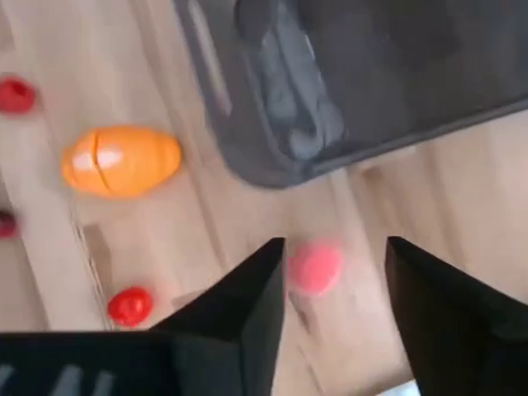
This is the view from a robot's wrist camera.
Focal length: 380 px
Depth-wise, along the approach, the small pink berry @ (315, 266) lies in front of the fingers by 106 millimetres.
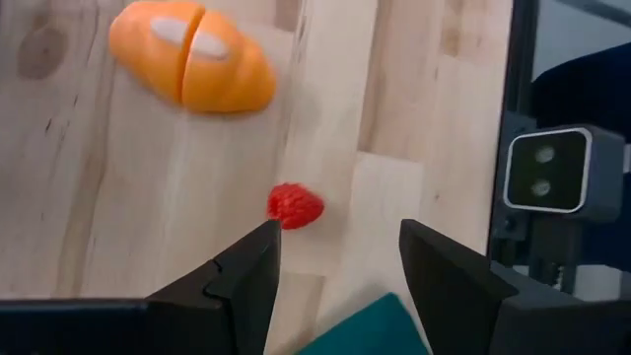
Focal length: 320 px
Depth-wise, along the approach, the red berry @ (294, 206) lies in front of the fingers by 41 millimetres.
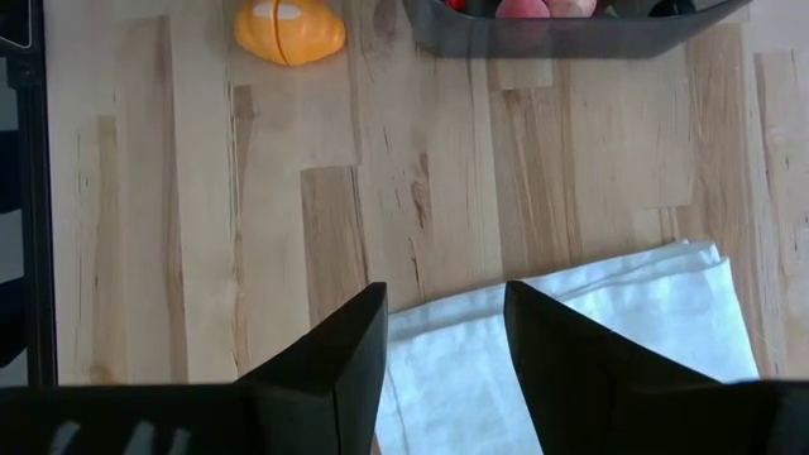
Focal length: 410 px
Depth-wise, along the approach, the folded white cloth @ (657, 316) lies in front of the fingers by 123 millimetres.
